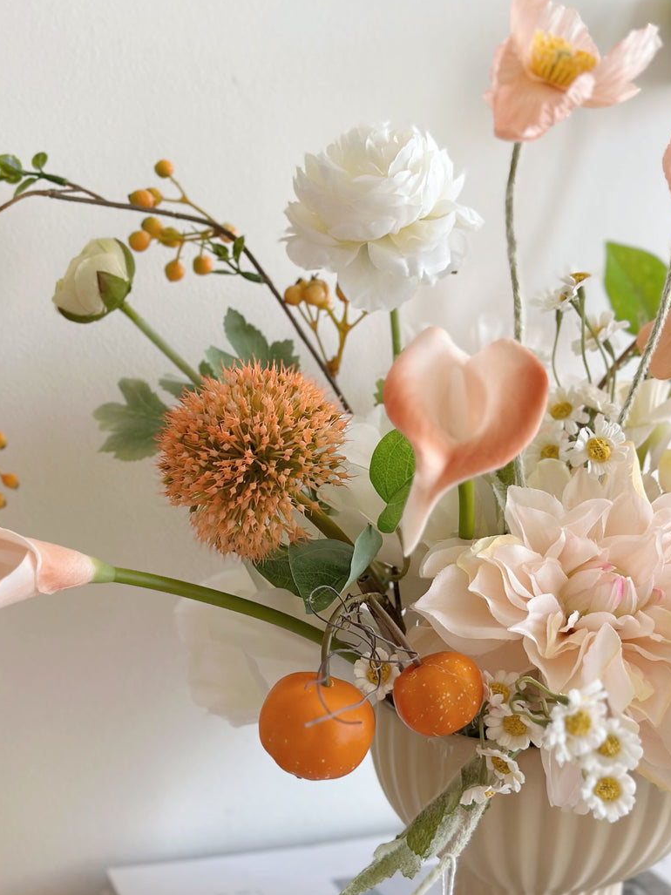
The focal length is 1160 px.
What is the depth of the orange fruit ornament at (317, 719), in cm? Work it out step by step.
Edge pixels: (258, 726), (375, 726)
Real size ≈ 5.2 cm
Size in pixels = 375 - 258 = 117 px
Distance = focal length · real size / size in pixels = 1160 · 5.2 / 117 = 51.6 cm
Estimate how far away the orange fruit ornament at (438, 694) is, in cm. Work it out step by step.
Edge pixels: (393, 694), (483, 694)
Real size ≈ 4.0 cm
Size in pixels = 483 - 393 = 90 px
Distance = focal length · real size / size in pixels = 1160 · 4.0 / 90 = 51.6 cm
